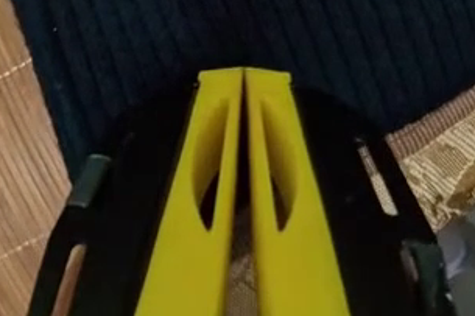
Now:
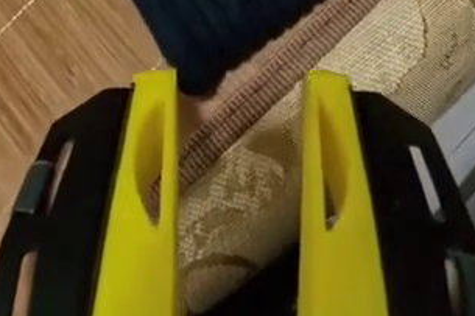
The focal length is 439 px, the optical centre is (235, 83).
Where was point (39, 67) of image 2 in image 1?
out of view
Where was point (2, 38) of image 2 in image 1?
out of view
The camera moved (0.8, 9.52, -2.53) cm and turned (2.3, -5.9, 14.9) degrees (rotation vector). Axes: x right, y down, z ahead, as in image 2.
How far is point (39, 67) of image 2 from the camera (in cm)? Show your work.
Same point in image 1: out of view, so can't triangulate
Depth by eye ≈ 22.8 cm
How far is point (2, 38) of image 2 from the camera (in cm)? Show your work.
Same point in image 1: out of view, so can't triangulate
Depth by eye ≈ 23.1 cm
